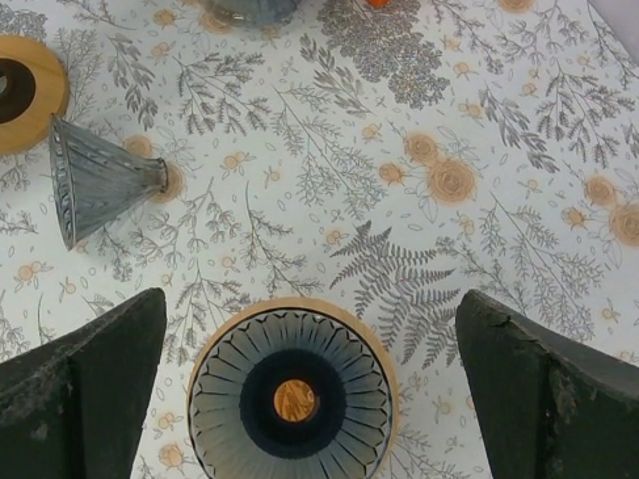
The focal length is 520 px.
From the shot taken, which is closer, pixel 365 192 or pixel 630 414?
pixel 630 414

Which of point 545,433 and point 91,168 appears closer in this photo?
point 545,433

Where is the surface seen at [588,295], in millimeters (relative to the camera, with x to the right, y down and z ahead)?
(239, 50, 455)

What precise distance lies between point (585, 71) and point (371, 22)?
220 mm

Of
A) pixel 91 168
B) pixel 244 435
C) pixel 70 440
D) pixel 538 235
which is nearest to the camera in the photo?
pixel 70 440

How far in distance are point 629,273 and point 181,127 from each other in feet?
1.413

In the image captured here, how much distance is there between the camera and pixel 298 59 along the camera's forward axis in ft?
1.653

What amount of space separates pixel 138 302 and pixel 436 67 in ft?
1.472

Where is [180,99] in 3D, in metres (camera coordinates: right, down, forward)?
(-0.132, -0.134, 0.488)

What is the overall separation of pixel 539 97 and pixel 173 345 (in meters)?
0.415

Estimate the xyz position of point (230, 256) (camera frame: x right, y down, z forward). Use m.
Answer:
(-0.078, 0.015, 0.451)

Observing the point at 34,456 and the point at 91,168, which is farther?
the point at 91,168

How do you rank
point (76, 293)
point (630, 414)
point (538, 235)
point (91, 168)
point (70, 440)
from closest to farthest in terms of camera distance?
point (630, 414) < point (70, 440) < point (91, 168) < point (76, 293) < point (538, 235)

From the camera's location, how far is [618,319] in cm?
45.0

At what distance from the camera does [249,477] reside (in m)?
0.246

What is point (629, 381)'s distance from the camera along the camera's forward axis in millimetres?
82

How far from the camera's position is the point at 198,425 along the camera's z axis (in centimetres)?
24.1

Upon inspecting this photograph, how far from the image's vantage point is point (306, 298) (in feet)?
0.991

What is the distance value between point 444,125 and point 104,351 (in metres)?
0.439

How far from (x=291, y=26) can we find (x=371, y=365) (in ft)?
1.261

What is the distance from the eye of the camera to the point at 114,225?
455 mm

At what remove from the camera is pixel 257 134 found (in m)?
0.482

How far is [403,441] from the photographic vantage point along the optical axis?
16.46 inches
